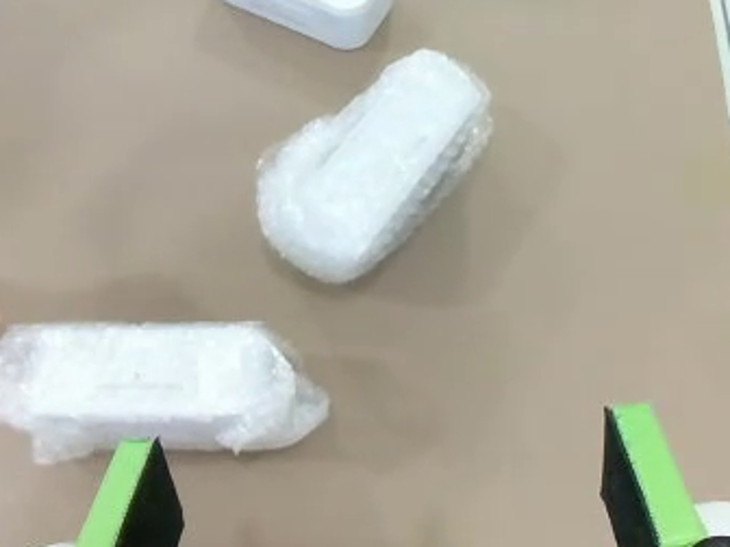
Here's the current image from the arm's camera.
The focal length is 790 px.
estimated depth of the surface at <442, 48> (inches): 22
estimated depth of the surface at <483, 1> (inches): 23
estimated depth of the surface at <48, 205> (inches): 20
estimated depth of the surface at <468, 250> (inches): 20
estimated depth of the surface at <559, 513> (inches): 17
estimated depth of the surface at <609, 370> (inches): 19
